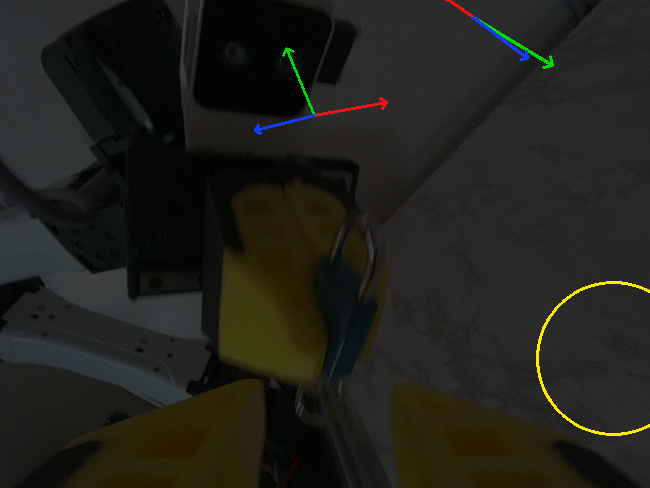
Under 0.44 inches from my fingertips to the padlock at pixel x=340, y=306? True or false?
False.

